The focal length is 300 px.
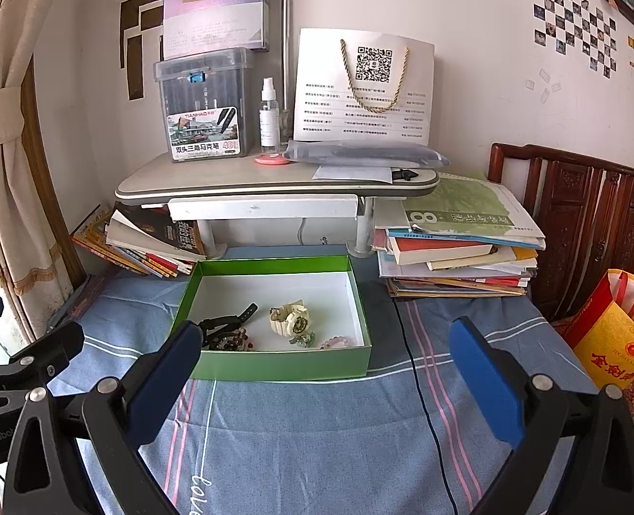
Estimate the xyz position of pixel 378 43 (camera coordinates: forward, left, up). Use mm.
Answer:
(366, -92, 328)

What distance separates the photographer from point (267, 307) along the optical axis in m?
0.516

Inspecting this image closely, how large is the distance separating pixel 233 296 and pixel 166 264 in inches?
6.83

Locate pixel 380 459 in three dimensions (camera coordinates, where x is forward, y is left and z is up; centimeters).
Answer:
(29.5, -7.4, -24.5)

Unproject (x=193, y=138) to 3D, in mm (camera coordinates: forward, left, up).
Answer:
(428, 202, 189)

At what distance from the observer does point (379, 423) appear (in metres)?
0.338

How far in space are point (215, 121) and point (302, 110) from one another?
14.3cm

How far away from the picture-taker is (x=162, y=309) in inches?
19.88

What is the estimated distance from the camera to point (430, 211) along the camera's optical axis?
452mm

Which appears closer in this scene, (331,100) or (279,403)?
(279,403)

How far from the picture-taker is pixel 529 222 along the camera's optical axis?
0.435 m

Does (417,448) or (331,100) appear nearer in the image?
(417,448)

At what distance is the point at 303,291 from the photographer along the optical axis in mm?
543

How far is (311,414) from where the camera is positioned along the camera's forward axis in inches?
13.94

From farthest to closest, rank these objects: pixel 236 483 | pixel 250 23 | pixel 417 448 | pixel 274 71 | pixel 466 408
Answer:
pixel 274 71 > pixel 250 23 > pixel 466 408 > pixel 417 448 > pixel 236 483

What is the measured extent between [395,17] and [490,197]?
40.9 centimetres

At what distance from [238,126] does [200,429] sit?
1.456 feet

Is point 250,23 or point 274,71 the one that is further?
point 274,71

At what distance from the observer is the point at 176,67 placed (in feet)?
1.154

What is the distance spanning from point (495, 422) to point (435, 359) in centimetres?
38.2

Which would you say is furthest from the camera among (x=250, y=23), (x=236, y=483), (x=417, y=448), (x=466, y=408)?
(x=250, y=23)

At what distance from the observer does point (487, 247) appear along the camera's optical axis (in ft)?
1.437

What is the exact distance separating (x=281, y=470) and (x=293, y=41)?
26.94 inches
